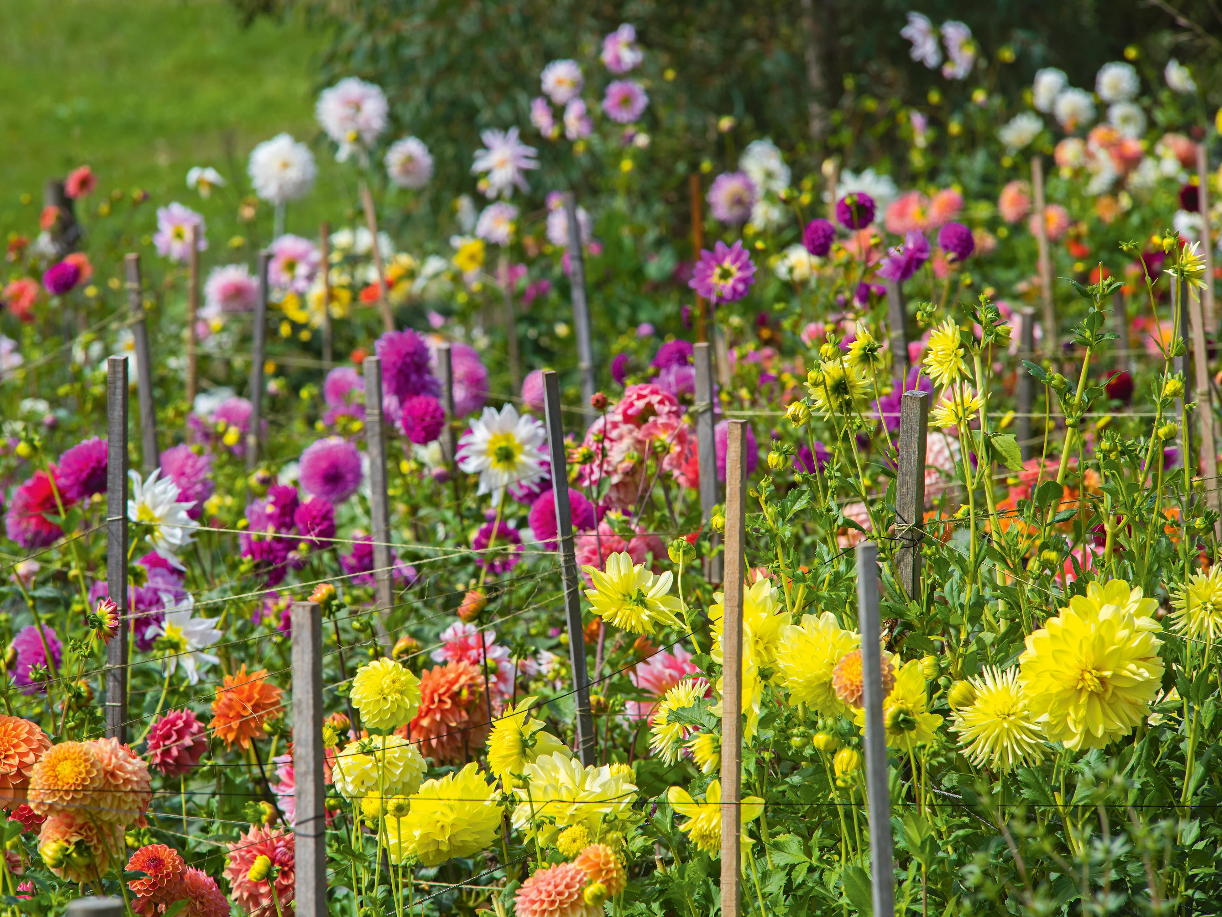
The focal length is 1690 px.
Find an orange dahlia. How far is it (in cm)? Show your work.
Pixel: (450, 712)
Endpoints: (442, 763), (458, 661)
Apparent size = √((458 − 442)² + (763 − 661)²) = 103 px
True size ≈ 12.8 cm
Distance from the camera = focal length × true size ÷ apparent size = 1690 × 12.8 ÷ 103 = 210.0 cm
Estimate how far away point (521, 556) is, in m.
2.58
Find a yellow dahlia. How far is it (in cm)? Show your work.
Pixel: (1093, 669)
Endpoints: (1058, 741), (1127, 585)
Apparent size = √((1127 − 1058)² + (741 − 585)²) = 171 px
True size ≈ 16.4 cm
Distance from the camera = focal length × true size ÷ apparent size = 1690 × 16.4 ÷ 171 = 162.1 cm
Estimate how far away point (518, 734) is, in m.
1.82
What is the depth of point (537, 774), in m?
1.81
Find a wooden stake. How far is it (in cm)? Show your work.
Pixel: (568, 564)
Endpoints: (550, 369), (587, 766)
Apparent size = √((587 − 550)² + (766 − 369)²) = 399 px
True size ≈ 48.6 cm
Distance from the camera = focal length × true size ÷ apparent size = 1690 × 48.6 ÷ 399 = 205.8 cm
